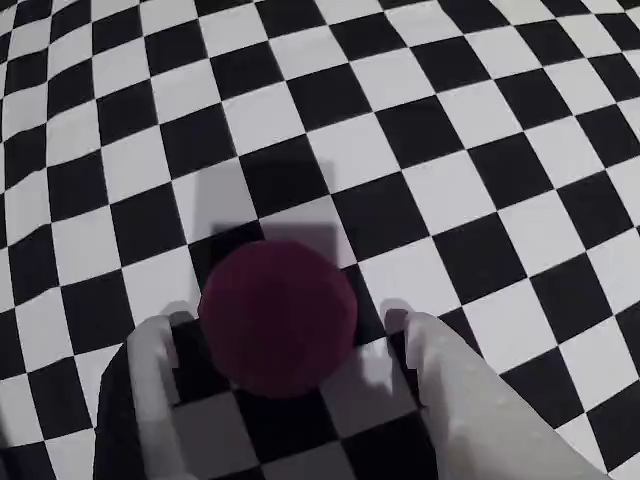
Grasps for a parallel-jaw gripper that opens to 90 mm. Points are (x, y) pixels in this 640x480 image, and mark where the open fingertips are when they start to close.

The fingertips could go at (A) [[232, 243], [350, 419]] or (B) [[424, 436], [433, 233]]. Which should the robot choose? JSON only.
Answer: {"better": "A", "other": "misses"}

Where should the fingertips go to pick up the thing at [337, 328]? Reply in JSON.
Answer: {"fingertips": [[185, 387], [385, 273]]}

